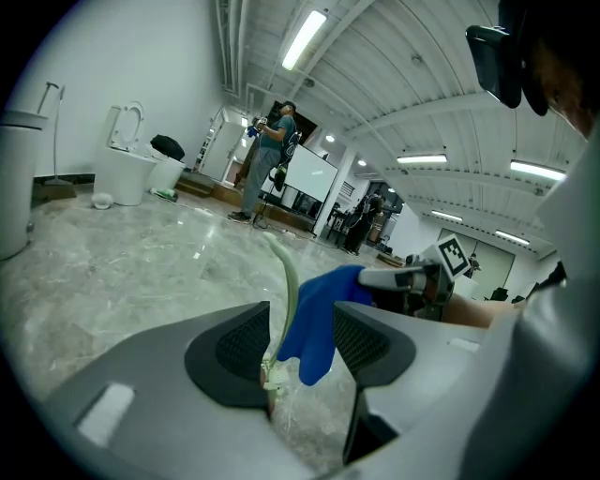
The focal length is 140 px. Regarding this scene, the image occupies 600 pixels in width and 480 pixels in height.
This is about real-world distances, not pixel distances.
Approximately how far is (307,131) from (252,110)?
198.1 cm

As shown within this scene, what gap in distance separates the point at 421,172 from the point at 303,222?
11.422 feet

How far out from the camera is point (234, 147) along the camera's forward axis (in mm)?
4100

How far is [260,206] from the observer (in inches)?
121.61

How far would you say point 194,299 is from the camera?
42.5cm

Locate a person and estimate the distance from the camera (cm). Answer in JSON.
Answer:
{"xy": [272, 150], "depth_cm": 158.6}

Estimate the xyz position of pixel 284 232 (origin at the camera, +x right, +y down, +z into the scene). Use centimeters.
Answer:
(-29.4, -5.3, 231.1)

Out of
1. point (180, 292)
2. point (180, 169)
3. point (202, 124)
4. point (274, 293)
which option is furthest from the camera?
point (202, 124)

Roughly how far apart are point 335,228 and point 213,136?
5188mm

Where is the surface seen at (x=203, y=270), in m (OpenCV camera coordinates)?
(-0.484, 0.169, 0.604)

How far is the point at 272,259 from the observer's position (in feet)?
3.658

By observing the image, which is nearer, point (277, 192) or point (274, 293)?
point (274, 293)

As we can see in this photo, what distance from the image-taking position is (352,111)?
2.210m

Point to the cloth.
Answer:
[315, 319]

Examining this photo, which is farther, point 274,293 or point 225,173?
point 225,173

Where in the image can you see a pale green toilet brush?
(292, 290)

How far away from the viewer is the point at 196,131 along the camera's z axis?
250.0cm

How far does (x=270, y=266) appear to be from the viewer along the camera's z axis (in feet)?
3.202

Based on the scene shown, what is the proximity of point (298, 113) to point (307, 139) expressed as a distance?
0.925m

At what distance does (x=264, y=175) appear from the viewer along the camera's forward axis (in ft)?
5.578
